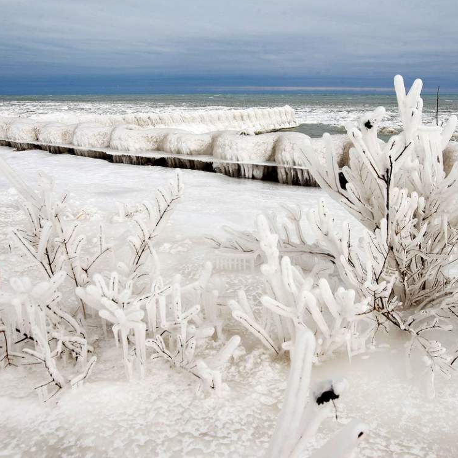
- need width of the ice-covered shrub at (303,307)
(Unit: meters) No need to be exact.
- 0.5 meters.
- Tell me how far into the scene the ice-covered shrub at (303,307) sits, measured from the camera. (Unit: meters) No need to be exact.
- 1.8 meters.
